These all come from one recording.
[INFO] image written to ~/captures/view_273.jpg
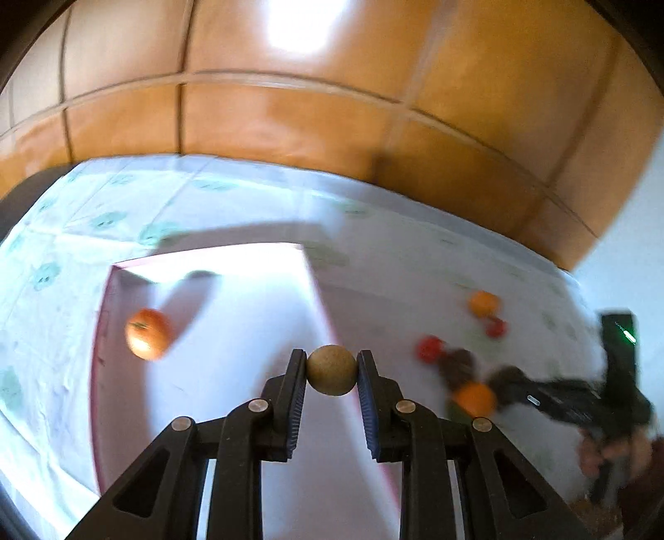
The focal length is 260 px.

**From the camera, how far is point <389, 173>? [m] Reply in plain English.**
The distance between the lens and point <389, 173> is 0.419m.

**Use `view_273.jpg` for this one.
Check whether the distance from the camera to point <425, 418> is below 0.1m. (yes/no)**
Yes.

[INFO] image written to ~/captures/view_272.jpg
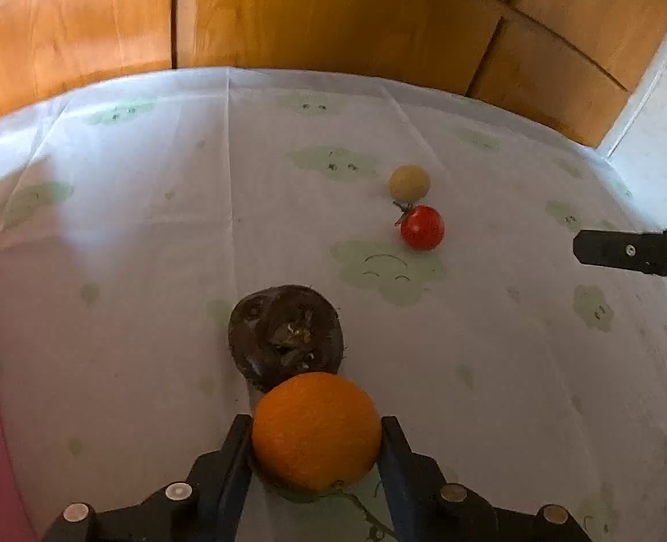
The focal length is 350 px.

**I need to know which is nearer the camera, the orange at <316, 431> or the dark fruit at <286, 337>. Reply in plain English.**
Looking at the orange at <316, 431> and the dark fruit at <286, 337>, the camera sits closer to the orange.

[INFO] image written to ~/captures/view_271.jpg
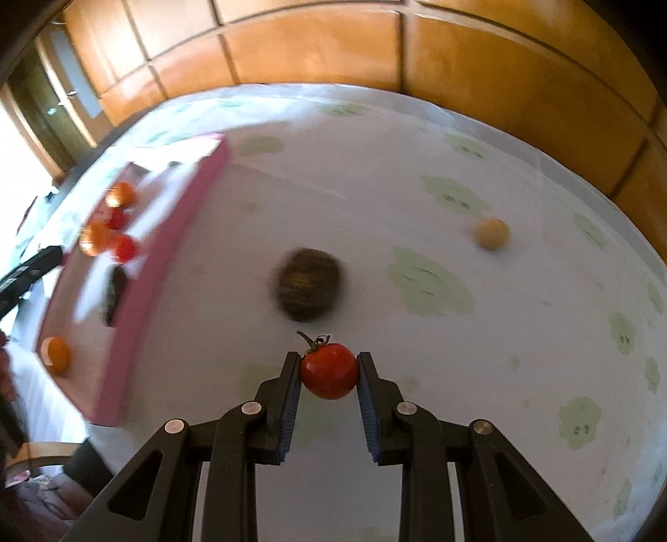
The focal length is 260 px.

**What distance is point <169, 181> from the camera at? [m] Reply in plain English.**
The z-distance from the camera to point <169, 181> is 0.245m.

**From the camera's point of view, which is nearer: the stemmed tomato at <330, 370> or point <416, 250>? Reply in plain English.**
The nearer to the camera, of the stemmed tomato at <330, 370> and point <416, 250>, is the stemmed tomato at <330, 370>.

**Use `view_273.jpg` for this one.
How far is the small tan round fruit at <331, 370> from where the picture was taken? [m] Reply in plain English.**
As far as I can tell, the small tan round fruit at <331, 370> is 0.105m from the camera.

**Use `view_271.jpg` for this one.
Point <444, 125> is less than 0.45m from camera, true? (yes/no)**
Yes.

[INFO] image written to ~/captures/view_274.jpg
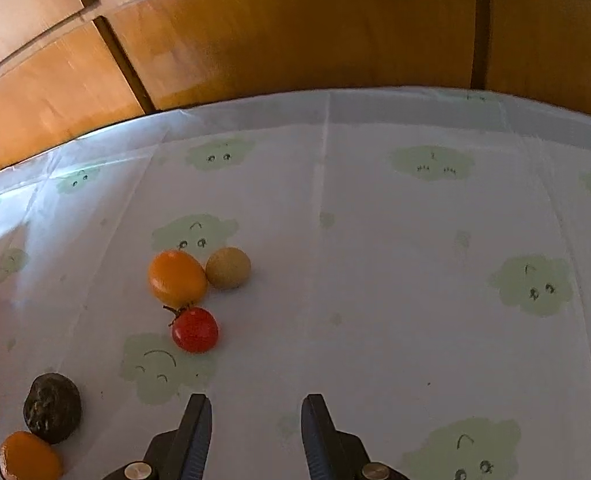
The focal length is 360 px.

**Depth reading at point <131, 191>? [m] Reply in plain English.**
The camera sees point <131, 191> at a depth of 0.293m.

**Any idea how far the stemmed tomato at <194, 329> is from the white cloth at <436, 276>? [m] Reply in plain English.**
The vector from the stemmed tomato at <194, 329> to the white cloth at <436, 276> has a length of 0.142m.

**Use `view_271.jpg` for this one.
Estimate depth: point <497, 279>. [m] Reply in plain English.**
The z-distance from the camera to point <497, 279> is 0.161m.

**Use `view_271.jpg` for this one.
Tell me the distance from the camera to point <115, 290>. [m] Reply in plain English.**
The distance from the camera to point <115, 290> comes out to 0.145m.

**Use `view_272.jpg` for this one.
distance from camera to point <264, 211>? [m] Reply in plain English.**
Seen from the camera, point <264, 211> lies at a depth of 0.191m.

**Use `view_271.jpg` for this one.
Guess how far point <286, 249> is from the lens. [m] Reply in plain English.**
Seen from the camera, point <286, 249> lies at a depth of 0.185m.

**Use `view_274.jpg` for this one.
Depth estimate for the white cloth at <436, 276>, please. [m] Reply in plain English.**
The white cloth at <436, 276> appears at a camera distance of 0.199m.

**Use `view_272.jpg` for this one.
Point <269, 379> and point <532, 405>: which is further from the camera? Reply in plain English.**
Depth comparison of point <269, 379> and point <532, 405>: the farther is point <532, 405>.

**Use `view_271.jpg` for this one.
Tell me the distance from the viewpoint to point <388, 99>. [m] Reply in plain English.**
Measured from the camera, point <388, 99> is 0.278m away.

